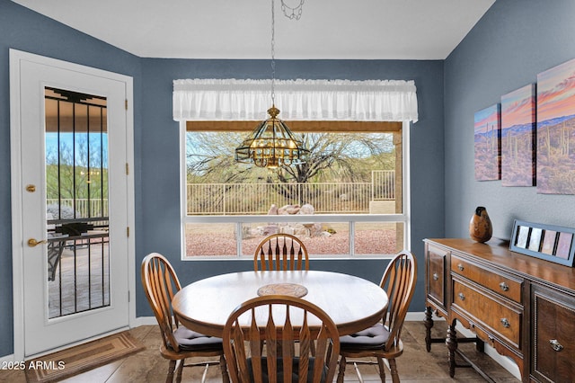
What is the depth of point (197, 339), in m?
1.899
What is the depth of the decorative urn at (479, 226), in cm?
239.8
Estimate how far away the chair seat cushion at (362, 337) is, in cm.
192.7
